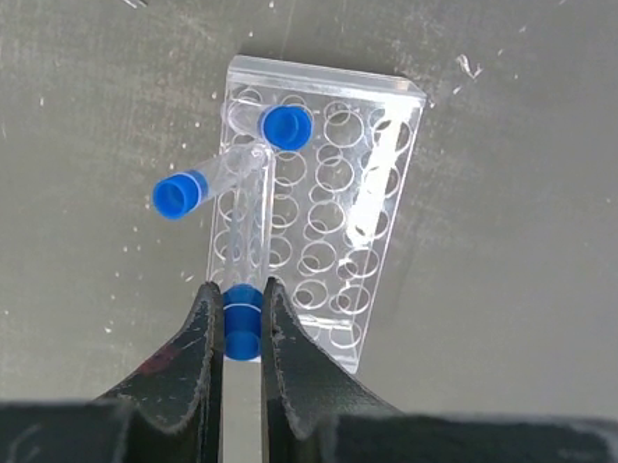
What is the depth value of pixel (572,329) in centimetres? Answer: 30.2
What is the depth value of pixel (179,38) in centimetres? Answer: 22.6
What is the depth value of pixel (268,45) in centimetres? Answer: 22.9
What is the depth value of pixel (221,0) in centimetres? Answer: 22.0
